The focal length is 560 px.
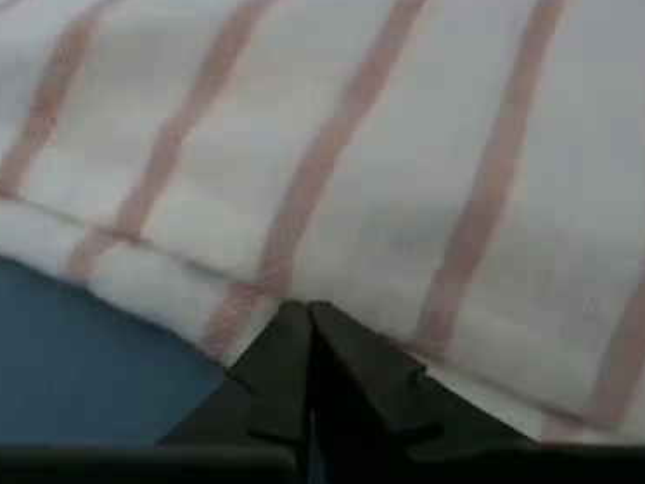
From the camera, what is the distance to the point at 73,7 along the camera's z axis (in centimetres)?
14.5

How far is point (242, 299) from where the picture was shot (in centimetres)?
12.1

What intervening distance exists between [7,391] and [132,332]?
0.092 feet

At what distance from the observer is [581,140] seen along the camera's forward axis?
0.469 ft

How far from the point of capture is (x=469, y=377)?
0.397 feet

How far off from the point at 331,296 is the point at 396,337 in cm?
1.6

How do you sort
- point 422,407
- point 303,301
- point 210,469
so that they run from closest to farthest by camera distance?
1. point 210,469
2. point 422,407
3. point 303,301

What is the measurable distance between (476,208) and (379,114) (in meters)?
0.033

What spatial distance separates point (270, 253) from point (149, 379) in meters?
0.038

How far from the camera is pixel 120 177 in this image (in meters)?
0.132

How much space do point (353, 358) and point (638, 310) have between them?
3.06 inches

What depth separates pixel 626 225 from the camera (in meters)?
0.133

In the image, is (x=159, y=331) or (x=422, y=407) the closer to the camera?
(x=422, y=407)

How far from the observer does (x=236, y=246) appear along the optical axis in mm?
125

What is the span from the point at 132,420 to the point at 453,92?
10.8 centimetres

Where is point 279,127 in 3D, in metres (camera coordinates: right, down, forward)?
(-0.011, -0.028, 0.138)

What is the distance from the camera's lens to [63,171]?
0.132 metres

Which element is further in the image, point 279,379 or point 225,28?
point 225,28

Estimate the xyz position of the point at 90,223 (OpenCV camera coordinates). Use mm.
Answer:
(-55, -4, 127)

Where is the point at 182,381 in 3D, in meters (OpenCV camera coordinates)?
(-0.030, 0.029, 0.116)

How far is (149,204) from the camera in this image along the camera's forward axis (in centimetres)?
12.9

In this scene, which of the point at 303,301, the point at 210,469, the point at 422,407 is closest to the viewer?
the point at 210,469

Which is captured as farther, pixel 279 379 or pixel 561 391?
pixel 561 391
